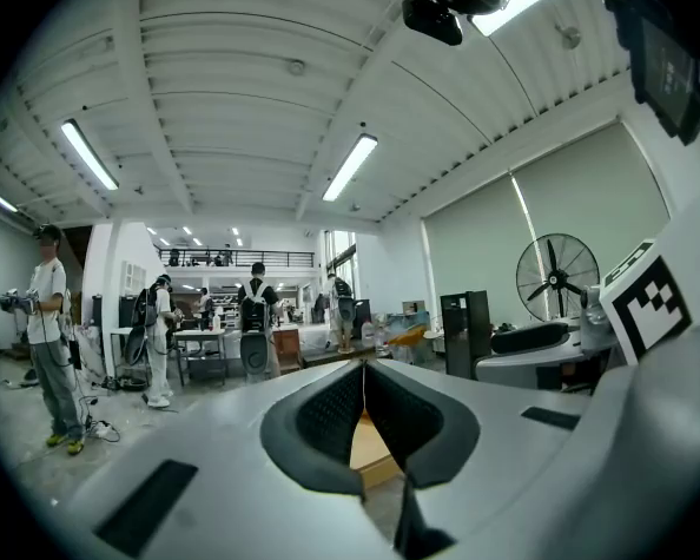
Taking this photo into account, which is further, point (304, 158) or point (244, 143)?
point (304, 158)

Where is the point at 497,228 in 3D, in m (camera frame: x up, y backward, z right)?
(0.681, -1.889, 1.972)

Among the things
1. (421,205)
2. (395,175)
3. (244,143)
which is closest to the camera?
(244,143)

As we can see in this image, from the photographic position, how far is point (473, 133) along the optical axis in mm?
1416

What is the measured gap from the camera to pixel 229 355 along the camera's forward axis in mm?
2468

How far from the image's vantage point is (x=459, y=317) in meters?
1.595

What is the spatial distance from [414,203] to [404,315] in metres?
1.953

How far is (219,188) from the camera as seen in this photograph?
2.092m

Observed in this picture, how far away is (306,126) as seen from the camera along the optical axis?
141.6 cm

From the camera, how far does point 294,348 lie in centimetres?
252.0

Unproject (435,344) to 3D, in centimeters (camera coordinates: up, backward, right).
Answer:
(-107.0, -264.0, 137.9)

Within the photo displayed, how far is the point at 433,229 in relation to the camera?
287.2cm

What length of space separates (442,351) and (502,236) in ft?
6.315

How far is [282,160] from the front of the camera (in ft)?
6.059

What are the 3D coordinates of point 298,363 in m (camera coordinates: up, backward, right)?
(-1.326, -2.641, -0.814)

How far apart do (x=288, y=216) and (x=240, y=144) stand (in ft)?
5.100

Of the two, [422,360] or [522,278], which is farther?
[422,360]

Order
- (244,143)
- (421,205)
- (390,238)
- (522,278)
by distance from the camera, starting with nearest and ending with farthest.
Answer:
1. (522,278)
2. (244,143)
3. (421,205)
4. (390,238)

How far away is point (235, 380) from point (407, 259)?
348.9 centimetres

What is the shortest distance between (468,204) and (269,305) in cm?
303.8

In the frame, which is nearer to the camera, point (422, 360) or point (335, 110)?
point (335, 110)

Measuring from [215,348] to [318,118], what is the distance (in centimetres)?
331.5

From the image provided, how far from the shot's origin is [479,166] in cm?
176.3
